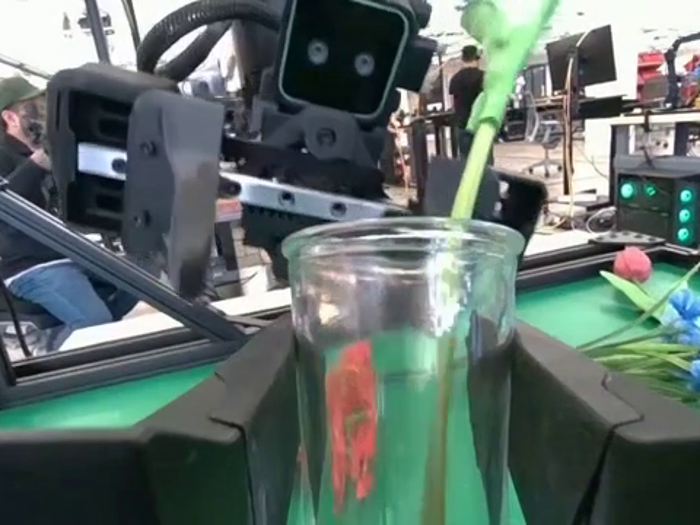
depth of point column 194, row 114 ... 14 centimeters.
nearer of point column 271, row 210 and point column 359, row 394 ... Point column 359, row 394.
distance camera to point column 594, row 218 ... 341 centimeters.
